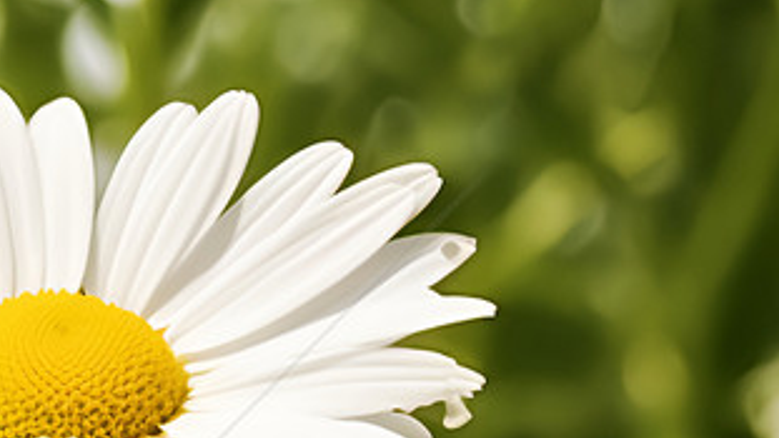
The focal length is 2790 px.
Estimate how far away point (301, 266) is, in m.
0.176
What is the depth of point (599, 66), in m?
0.412
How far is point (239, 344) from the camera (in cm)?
17.8
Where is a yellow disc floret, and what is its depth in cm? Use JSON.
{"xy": [58, 371], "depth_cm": 16.9}
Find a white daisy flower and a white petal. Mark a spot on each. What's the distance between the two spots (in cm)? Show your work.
White daisy flower: at (91, 329), depth ~ 17.1 cm
White petal: at (359, 309), depth ~ 17.2 cm
Difference in the image plane ~ 1.7 cm
Depth difference = 17.2 - 17.1 = 0.1 cm
Total distance = sqrt(difference in the image plane**2 + depth difference**2) = sqrt(1.7**2 + 0.1**2) = 1.7 cm
